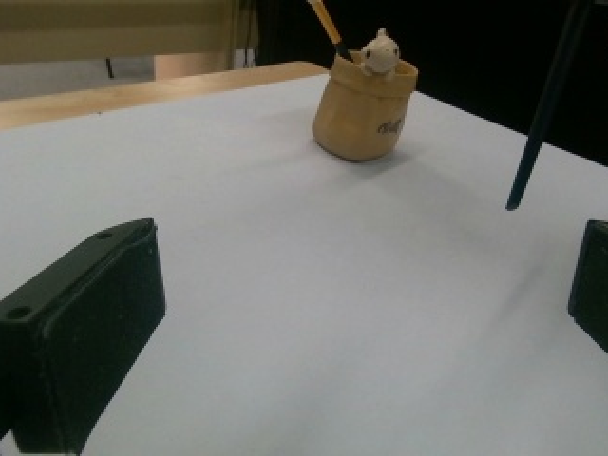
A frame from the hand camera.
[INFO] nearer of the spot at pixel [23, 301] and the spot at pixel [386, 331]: spot at pixel [23, 301]
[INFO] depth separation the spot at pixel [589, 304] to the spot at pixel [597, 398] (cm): 11
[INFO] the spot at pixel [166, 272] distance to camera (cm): 22
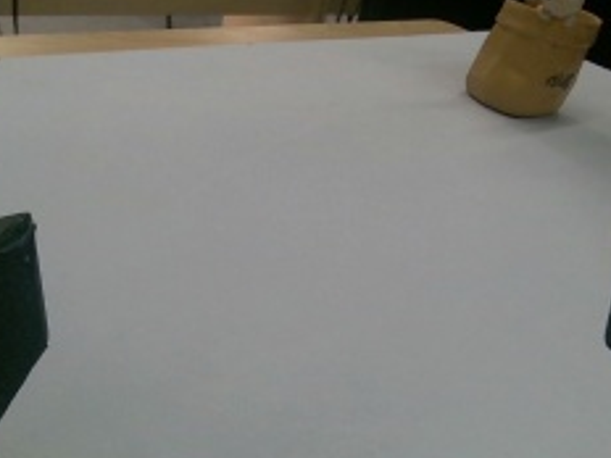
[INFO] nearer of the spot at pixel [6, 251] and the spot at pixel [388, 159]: spot at pixel [6, 251]
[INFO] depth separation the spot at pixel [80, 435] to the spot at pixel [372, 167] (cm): 18
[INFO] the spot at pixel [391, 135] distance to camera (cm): 38
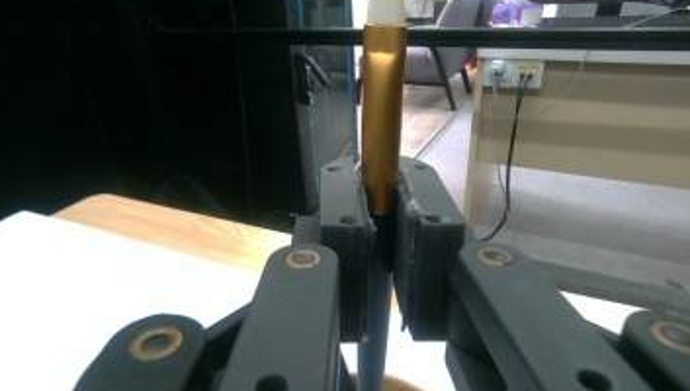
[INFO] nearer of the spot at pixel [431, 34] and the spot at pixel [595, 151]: spot at pixel [431, 34]
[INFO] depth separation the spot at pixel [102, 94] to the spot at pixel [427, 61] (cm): 181
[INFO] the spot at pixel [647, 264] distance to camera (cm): 146
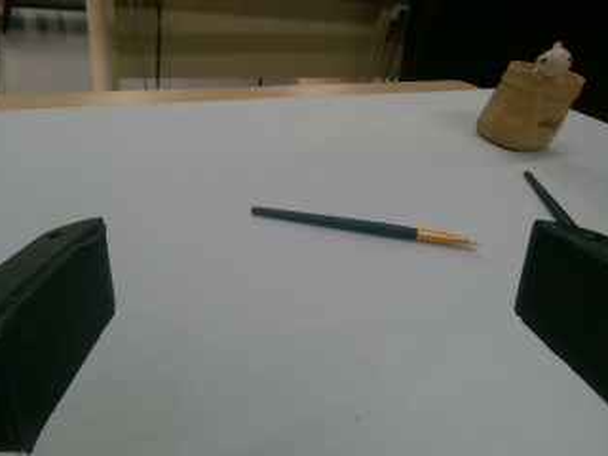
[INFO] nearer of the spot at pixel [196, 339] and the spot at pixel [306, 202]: spot at pixel [196, 339]
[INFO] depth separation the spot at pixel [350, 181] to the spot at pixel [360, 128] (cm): 10
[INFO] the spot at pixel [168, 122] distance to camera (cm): 36
